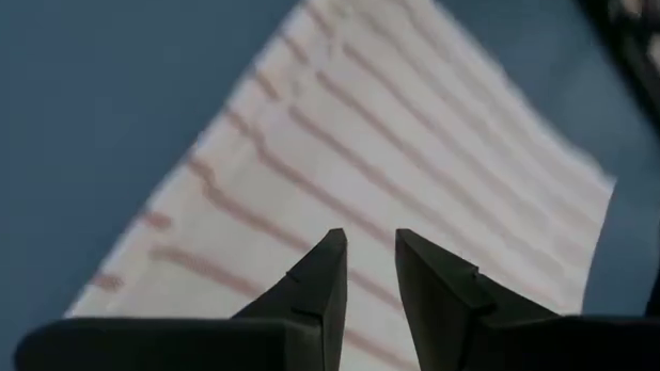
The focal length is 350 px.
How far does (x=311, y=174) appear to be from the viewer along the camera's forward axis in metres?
0.21

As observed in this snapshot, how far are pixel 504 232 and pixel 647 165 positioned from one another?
338 mm

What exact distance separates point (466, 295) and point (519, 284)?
27.5cm

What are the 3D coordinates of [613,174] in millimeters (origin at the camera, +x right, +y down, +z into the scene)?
(345, -14, 409)

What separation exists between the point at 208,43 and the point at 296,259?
5.27 inches

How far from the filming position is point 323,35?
23.7 centimetres

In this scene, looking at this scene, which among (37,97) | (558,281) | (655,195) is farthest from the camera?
(655,195)

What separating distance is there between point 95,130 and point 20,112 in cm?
2.7

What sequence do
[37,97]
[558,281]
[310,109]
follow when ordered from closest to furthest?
[37,97]
[310,109]
[558,281]

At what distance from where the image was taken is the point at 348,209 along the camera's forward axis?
0.22 m

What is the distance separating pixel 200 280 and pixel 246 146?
2.99 inches

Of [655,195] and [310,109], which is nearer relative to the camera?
[310,109]

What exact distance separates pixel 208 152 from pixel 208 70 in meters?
0.05

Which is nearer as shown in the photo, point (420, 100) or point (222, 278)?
point (222, 278)

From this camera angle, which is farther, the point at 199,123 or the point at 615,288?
the point at 615,288

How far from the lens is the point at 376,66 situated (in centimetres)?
25.4

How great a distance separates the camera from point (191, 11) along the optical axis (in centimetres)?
19.7

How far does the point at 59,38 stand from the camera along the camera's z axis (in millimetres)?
164

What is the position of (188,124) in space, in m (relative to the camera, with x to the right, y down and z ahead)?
(-0.075, -0.033, 0.185)

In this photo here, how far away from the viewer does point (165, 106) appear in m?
0.18

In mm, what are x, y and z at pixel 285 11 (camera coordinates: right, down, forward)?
(-29, -114, 228)

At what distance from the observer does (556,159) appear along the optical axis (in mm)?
351

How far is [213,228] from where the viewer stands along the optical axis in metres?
0.18
